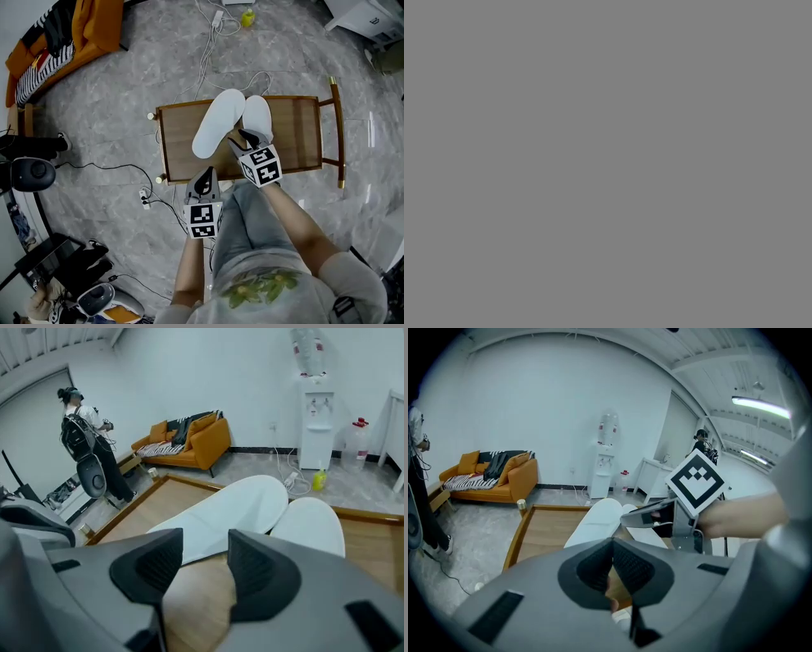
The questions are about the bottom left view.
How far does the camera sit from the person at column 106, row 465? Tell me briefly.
1.20 m from the camera.
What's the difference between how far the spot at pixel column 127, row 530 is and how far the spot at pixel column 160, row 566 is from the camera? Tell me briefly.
Roughly 0.17 m.
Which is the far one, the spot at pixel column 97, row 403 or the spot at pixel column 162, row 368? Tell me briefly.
That would be the spot at pixel column 97, row 403.
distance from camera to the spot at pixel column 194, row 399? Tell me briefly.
Estimated at 1.45 m.
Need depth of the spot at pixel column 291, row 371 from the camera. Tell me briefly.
Somewhere near 0.65 m.
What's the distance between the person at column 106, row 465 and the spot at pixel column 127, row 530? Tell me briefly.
Just about 1.38 m.
